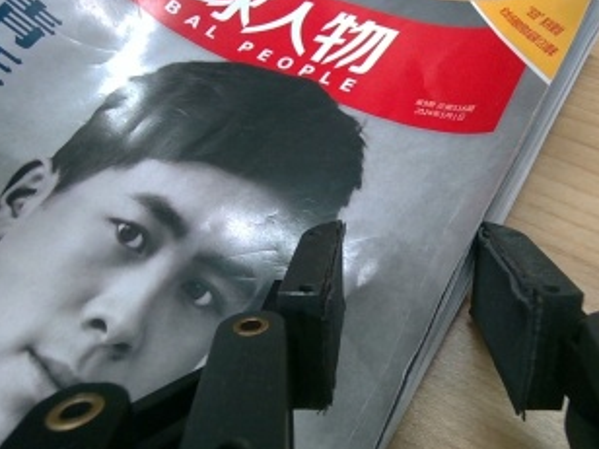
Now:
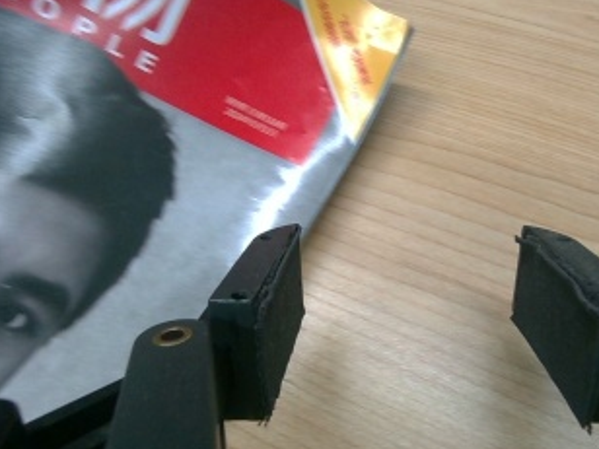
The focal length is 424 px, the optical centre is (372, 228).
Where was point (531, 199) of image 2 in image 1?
out of view
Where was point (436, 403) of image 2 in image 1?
hidden
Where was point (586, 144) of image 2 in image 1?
out of view
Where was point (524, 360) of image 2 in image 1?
out of view
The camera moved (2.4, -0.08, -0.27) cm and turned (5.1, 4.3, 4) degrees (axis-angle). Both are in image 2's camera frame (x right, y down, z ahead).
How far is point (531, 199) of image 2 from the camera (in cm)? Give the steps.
Match in image 1: out of view, so can't triangulate
Depth ≈ 13.9 cm
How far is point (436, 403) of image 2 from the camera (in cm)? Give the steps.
Match in image 1: hidden, so can't triangulate
Depth ≈ 10.9 cm
